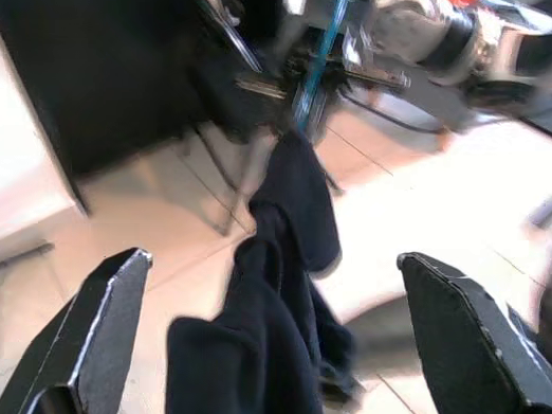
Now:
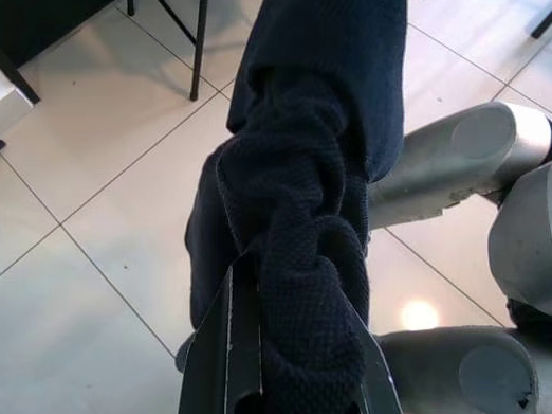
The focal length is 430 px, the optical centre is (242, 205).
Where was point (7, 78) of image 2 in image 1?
[72, 194]
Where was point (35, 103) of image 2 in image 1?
[88, 217]
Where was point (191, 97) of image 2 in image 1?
[224, 234]
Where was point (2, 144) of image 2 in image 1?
[51, 246]
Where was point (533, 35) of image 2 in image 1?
[537, 224]
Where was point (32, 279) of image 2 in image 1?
hidden
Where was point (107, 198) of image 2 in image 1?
hidden
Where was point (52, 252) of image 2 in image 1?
hidden
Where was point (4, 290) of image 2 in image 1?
hidden
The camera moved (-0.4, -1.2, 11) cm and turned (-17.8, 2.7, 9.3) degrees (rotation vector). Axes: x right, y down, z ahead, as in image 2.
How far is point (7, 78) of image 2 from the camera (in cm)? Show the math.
Same point in image 1: (72, 194)
Lens distortion: small
Corrected for the turn = (72, 194) rotated by (17.8, -2.7, -9.3) degrees = (28, 86)
Disparity in x = 28 − 7 = 21 px
Pixels from centre = 28 − 242 = -214 px
Depth = (focal length × move right − pixels from centre × move ahead) ÷ disparity = (430 × (-0.4) − (-214) × 11) ÷ 21 = (-172 − (-2354)) ÷ 21 = 2182 ÷ 21 = 103.9 cm
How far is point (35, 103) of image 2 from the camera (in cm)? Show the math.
Same point in image 1: (88, 217)
Lens distortion: small
Corrected for the turn = (88, 217) rotated by (17.8, -2.7, -9.3) degrees = (52, 108)
Disparity in x = 52 − 35 = 17 px
Pixels from centre = 52 − 242 = -190 px
Depth = (focal length × move right − pixels from centre × move ahead) ÷ disparity = (430 × (-0.4) − (-190) × 11) ÷ 17 = (-172 − (-2090)) ÷ 17 = 1918 ÷ 17 = 112.8 cm
